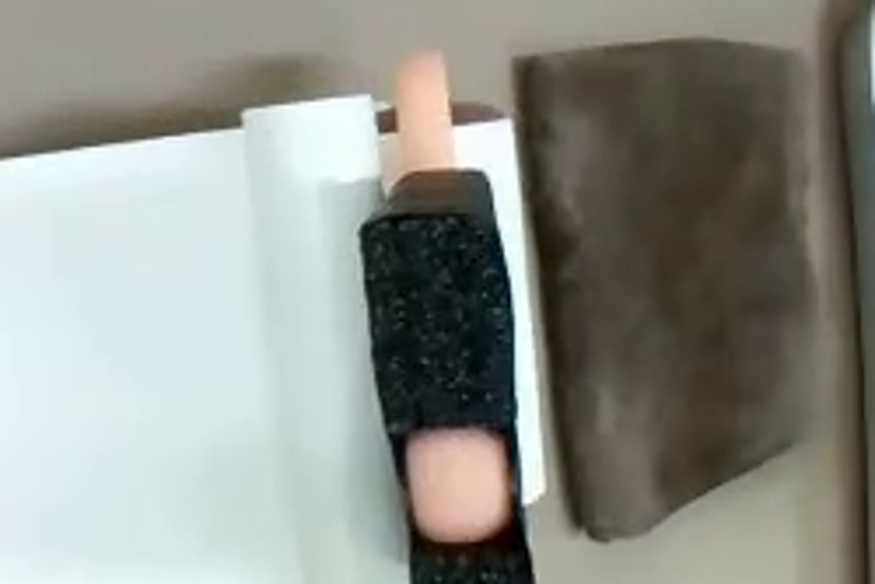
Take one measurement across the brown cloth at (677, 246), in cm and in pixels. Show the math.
Actual size: about 16.8 cm
Endpoints: (659, 42), (699, 495)
Size in the image = sqrt((699 - 659)^2 + (495 - 42)^2) = 455 px
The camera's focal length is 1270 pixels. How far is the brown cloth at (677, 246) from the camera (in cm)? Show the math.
Distance = focal length * actual size / size in the image = 1270 * 16.8 / 455 = 46.9 cm
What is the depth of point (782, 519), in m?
0.524
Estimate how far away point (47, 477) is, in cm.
27.1
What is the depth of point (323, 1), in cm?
34.3
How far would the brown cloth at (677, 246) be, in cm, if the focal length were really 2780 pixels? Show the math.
Distance = focal length * actual size / size in the image = 2780 * 16.8 / 455 = 102.6 cm
